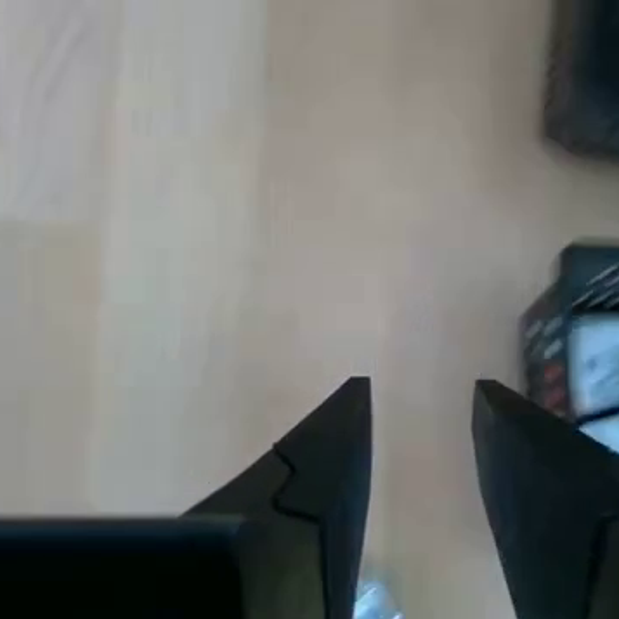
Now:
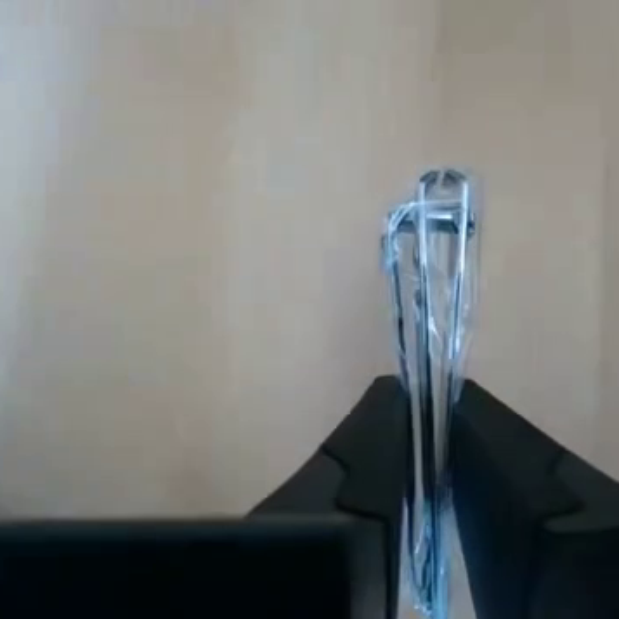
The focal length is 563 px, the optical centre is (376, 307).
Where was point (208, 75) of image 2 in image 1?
[92, 287]
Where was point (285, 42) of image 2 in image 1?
[155, 255]
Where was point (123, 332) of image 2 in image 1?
[38, 508]
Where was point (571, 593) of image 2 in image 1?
on the gripper
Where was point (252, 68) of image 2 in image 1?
[128, 279]
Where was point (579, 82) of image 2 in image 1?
[389, 278]
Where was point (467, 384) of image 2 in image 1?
on the gripper
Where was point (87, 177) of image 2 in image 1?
out of view
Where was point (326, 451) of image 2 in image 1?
on the gripper
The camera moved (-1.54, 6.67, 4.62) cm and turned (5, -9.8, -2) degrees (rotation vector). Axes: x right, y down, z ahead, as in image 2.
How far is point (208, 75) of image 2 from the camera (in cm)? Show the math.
Match in image 1: (92, 287)
Lens distortion: small
Without the rotation = (92, 287) rotated by (-5, 9.8, 2) degrees = (204, 328)
Disparity in y = 328 − 75 = 253 px
Pixels from centre = 328 − 307 = 21 px
Depth = (focal length × move down − pixels from centre × move ahead) / disparity = (563 × 6.67 − 21 × 4.62) / 253 = (3755.21 − 97.02) / 253 = 3658.19 / 253 = 14.5 cm
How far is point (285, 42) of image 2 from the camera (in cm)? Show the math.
Match in image 1: (155, 255)
Lens distortion: small
Without the rotation = (155, 255) rotated by (-5, 9.8, 2) degrees = (262, 300)
Disparity in y = 300 − 42 = 258 px
Pixels from centre = 300 − 307 = -7 px
Depth = (focal length × move down − pixels from centre × move ahead) / disparity = (563 × 6.67 − (-7) × 4.62) / 258 = (3755.21 − (-32.34)) / 258 = 3787.55 / 258 = 14.7 cm
